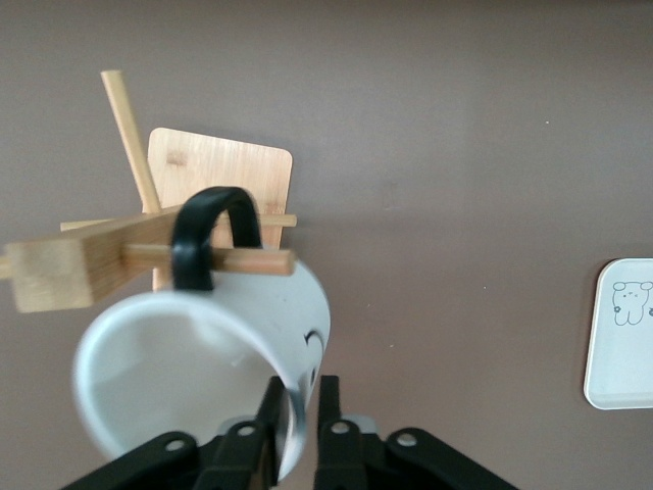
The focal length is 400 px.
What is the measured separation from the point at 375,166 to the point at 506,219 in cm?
18.4

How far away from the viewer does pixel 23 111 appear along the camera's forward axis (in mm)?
430

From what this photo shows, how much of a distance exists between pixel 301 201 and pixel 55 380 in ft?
1.23

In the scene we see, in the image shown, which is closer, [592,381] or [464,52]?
[464,52]

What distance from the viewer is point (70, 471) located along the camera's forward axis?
0.51m

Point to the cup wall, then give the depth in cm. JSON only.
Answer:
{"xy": [204, 357], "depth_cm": 21.2}

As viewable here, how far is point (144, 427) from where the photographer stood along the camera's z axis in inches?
6.78

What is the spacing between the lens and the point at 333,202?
480 millimetres

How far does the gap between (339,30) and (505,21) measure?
19.9 centimetres

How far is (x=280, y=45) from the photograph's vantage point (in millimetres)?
445

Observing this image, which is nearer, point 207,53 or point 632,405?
point 207,53

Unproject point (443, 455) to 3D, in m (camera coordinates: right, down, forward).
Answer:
(0.029, 0.053, 0.102)

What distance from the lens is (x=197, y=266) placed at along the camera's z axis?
0.450ft

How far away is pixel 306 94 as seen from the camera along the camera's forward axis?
1.497ft

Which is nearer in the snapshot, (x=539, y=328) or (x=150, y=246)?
(x=150, y=246)

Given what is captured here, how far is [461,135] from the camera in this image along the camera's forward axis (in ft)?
1.58

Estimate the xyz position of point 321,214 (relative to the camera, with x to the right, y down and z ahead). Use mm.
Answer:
(-9, -42, 481)

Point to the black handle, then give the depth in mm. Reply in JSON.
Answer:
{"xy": [208, 236], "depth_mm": 142}

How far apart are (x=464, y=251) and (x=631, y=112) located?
0.897ft
